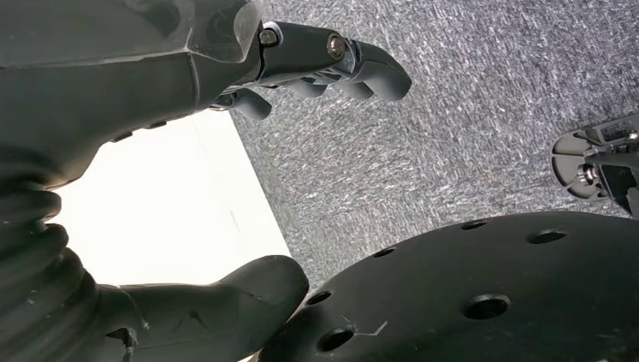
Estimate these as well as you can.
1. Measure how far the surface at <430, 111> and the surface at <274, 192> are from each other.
The direct distance between the surface at <430, 111> and the surface at <274, 192> works out to 52.9cm.
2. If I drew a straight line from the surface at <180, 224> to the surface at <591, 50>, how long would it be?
The real-world distance between the surface at <180, 224> and the surface at <591, 50> is approximately 87.4cm.
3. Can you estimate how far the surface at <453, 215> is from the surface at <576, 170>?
The surface at <576, 170> and the surface at <453, 215> are 22.0cm apart.
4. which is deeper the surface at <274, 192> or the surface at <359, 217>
Ranking the surface at <274, 192> and the surface at <359, 217> by depth, the farther comes out as the surface at <274, 192>.
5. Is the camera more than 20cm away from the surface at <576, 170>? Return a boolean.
true
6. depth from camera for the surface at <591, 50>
Looking through the camera, the surface at <591, 50> is about 48.8cm away.
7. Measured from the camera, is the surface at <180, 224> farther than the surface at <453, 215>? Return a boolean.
true
